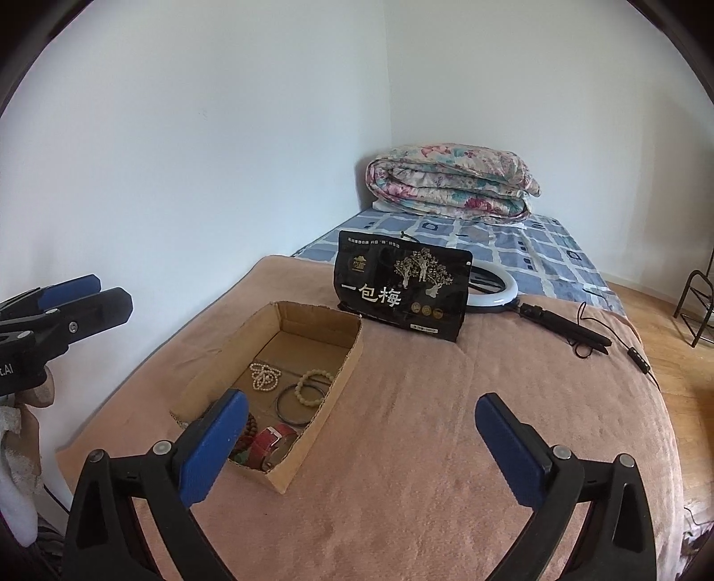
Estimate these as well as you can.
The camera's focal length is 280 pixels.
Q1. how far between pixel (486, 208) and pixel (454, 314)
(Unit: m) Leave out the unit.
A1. 0.821

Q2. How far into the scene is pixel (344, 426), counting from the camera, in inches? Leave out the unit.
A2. 12.5

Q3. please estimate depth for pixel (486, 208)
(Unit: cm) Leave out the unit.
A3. 99.8

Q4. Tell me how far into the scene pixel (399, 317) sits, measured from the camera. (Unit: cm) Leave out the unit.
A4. 46.0

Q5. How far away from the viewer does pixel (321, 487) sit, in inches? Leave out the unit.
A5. 9.8

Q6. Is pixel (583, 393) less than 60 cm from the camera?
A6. yes

